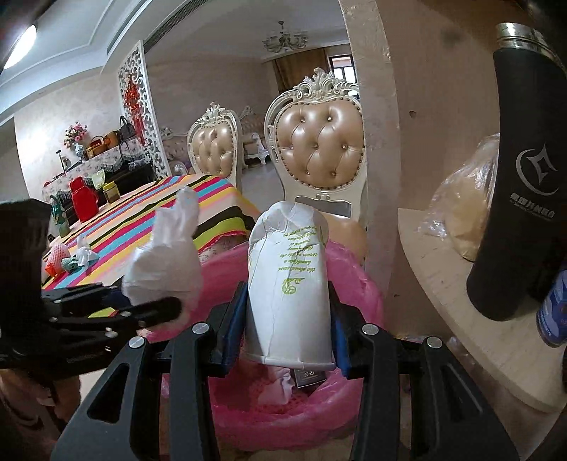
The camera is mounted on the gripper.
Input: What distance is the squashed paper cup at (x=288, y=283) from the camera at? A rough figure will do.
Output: 10 cm
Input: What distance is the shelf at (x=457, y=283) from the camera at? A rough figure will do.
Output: 15 cm
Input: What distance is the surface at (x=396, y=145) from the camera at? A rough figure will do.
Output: 25 cm
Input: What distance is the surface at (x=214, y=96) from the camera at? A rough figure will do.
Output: 357 cm
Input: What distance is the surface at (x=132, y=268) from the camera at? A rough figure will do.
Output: 14 cm
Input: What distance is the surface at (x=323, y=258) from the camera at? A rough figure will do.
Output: 10 cm
